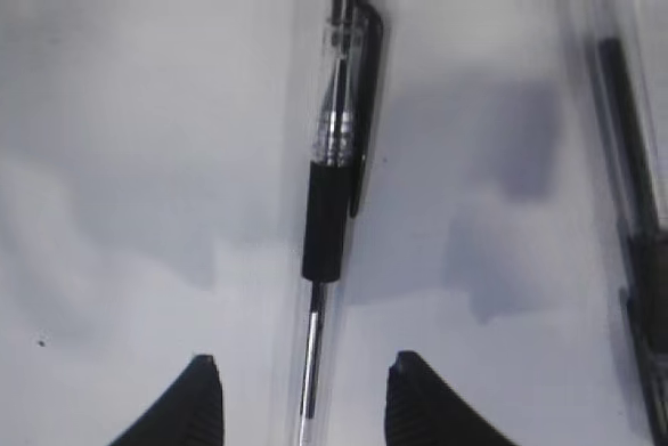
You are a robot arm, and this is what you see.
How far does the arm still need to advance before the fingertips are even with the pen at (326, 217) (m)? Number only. 0.028
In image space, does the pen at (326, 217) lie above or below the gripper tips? above
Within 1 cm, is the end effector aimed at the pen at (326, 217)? no
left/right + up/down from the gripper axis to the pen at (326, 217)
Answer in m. 0.007 right / 0.025 up
